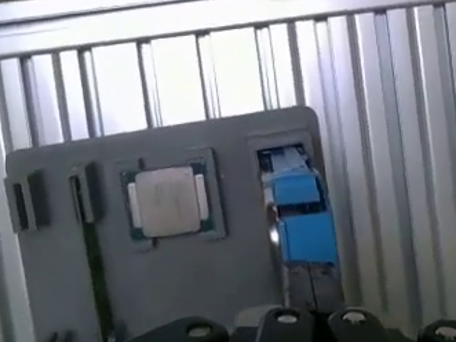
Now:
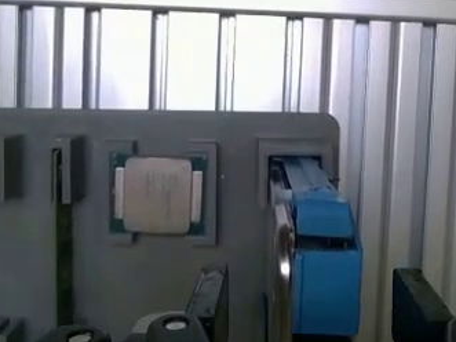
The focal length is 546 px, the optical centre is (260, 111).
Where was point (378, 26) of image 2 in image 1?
[335, 21]
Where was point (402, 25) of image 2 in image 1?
[356, 16]
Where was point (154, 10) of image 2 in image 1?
[138, 41]
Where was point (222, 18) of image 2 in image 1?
[198, 38]
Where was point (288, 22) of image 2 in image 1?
[256, 31]
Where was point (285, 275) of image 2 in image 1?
[276, 242]
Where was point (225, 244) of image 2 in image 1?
[233, 234]
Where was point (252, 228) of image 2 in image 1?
[256, 216]
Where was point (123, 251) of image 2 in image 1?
[146, 256]
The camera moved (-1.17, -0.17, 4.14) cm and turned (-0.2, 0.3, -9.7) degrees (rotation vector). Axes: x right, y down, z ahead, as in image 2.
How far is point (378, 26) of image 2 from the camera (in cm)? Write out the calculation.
Match in image 1: (335, 21)
Lens distortion: small
With the camera's turn undone = (335, 21) rotated by (0.2, -0.3, 9.7) degrees = (346, 33)
Disparity in x = 346 - 378 = -32 px
Pixels from centre = 346 - 260 = 86 px
Depth = (focal length · move right - pixels from centre · move ahead) / disparity = (546 · (-1.17) - 86 · 4.14) / (-32) = (-638.82 - 356.04) / (-32) = -994.86 / (-32) = 31.1 cm
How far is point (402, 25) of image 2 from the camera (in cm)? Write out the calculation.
Match in image 1: (356, 16)
Lens distortion: small
With the camera's turn undone = (356, 16) rotated by (0.2, -0.3, 9.7) degrees = (368, 31)
Disparity in x = 368 - 402 = -34 px
Pixels from centre = 368 - 260 = 108 px
Depth = (focal length · move right - pixels from centre · move ahead) / disparity = (546 · (-1.17) - 108 · 4.14) / (-34) = (-638.82 - 447.12) / (-34) = -1085.94 / (-34) = 31.9 cm
